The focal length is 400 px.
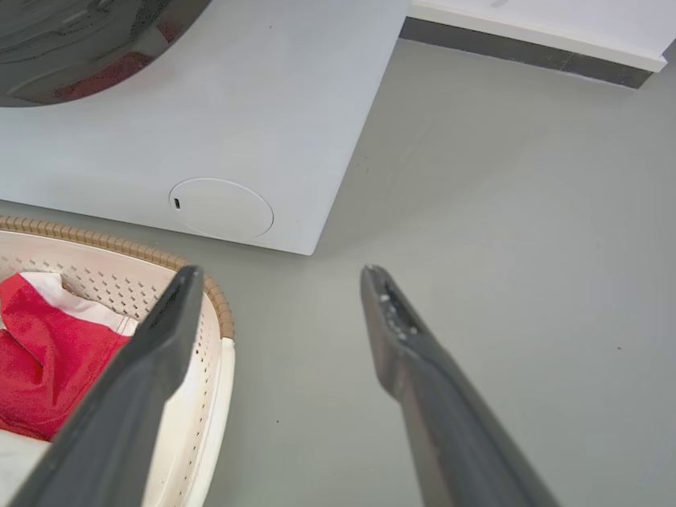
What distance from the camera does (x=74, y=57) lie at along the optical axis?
21.7cm

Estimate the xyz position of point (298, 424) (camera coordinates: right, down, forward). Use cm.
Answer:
(-4.1, 17.4, 40.1)

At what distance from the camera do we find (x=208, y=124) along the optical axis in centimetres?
32.2

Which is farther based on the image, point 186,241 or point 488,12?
point 488,12

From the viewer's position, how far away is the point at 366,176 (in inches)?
24.04

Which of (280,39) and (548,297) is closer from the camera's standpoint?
(280,39)

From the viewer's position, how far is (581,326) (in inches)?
21.51

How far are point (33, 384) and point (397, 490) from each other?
348 mm

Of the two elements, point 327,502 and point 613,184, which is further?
point 613,184

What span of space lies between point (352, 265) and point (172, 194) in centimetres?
23.8

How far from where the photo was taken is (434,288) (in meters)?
0.529

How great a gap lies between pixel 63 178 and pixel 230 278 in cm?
21.5

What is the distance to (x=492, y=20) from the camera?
32.24 inches

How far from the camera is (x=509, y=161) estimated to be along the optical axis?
2.289 ft

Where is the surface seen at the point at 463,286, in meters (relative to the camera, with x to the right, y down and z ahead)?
(0.158, 0.042, 0.542)

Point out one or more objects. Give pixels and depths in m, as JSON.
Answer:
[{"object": "wall skirting", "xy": [526, 51], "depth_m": 0.876}]

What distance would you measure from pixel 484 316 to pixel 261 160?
339 mm

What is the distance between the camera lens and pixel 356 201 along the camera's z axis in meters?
0.579
